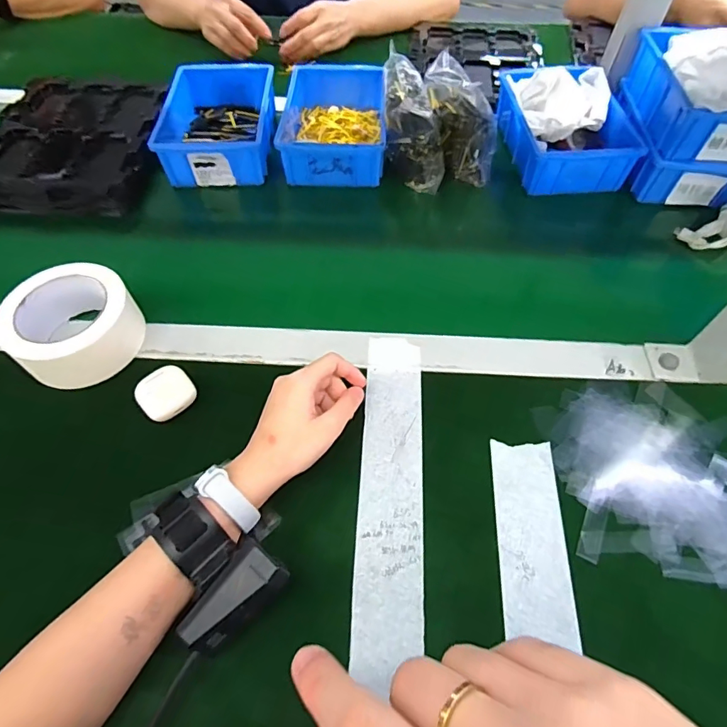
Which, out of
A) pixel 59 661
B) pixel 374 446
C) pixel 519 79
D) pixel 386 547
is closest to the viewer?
pixel 59 661

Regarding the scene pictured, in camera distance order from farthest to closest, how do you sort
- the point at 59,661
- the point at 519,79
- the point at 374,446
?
1. the point at 519,79
2. the point at 374,446
3. the point at 59,661

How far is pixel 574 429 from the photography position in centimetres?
41.7

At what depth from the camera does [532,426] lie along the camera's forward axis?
418 millimetres

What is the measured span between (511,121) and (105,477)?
0.662 meters

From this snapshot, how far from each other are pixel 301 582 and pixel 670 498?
0.304 m

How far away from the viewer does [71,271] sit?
453 millimetres

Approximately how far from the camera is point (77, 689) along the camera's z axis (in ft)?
0.913

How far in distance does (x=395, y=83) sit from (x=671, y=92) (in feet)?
1.054

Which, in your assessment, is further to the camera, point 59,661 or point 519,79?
point 519,79

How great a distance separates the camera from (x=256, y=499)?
1.154 ft

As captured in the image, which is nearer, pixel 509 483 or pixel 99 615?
pixel 99 615

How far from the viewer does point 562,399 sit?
17.05 inches

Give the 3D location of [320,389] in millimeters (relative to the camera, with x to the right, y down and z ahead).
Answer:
(-38, 22, 410)

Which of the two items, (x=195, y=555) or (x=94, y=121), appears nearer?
(x=195, y=555)

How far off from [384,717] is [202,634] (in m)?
0.216

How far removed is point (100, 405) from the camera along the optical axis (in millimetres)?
458

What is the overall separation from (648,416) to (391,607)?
28.4cm

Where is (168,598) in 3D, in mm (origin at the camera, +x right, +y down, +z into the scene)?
(-128, 154, 313)

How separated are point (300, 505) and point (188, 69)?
2.102ft

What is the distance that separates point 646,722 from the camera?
0.119 meters

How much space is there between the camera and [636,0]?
1.923ft

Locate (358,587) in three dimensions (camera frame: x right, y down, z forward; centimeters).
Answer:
(-0.3, 16.4, 35.0)
